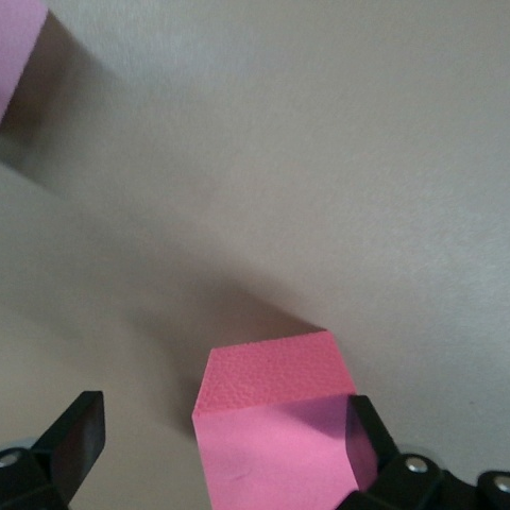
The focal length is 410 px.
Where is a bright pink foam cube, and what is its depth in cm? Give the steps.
Location: (268, 419)
Edge pixels: (193, 422), (345, 420)
Size in the image = √((345 − 193)² + (422 − 420)²) = 152 px
Actual size ≈ 5.4 cm
Distance from the camera = focal length × actual size ÷ size in the image = 410 × 5.4 ÷ 152 = 14.6 cm
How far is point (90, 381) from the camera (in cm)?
20.9
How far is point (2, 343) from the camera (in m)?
0.206
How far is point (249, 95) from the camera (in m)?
0.180
